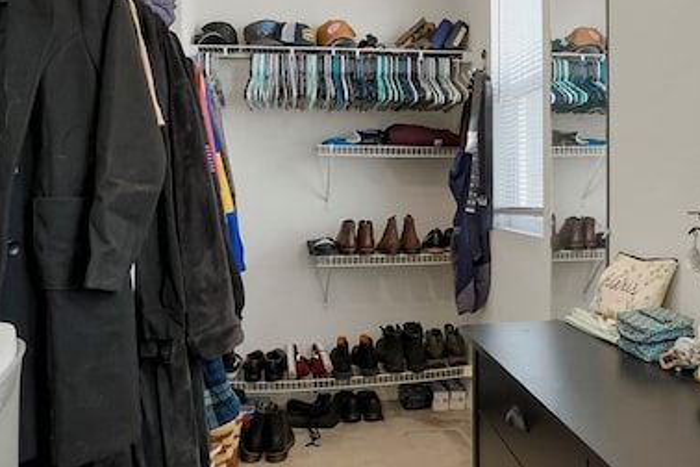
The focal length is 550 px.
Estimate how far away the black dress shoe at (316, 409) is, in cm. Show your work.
Edge pixels: (285, 411), (338, 411)
True size parallel to the image plane ≈ 27.4 cm
Size in pixels = 338 − 285 = 53 px
Distance from the camera = focal length × true size / size in pixels = 550 × 27.4 / 53 = 284.3 cm
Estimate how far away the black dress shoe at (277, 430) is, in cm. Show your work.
Edge pixels: (277, 404), (273, 463)
True size parallel to the image plane ≈ 27.3 cm
Size in pixels = √((277 − 273)² + (463 − 404)²) = 59 px
Distance from the camera = focal length × true size / size in pixels = 550 × 27.3 / 59 = 254.5 cm
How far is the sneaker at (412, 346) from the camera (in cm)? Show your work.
Edge pixels: (410, 321), (416, 372)
True size parallel to the image plane ≈ 27.5 cm
Size in pixels = √((416 − 410)² + (372 − 321)²) = 51 px
Distance from the camera = focal length × true size / size in pixels = 550 × 27.5 / 51 = 296.6 cm
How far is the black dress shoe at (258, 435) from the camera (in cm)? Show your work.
Edge pixels: (261, 401), (248, 462)
True size parallel to the image plane ≈ 28.7 cm
Size in pixels = √((261 − 248)² + (462 − 401)²) = 62 px
Distance from the camera = focal length × true size / size in pixels = 550 × 28.7 / 62 = 254.6 cm
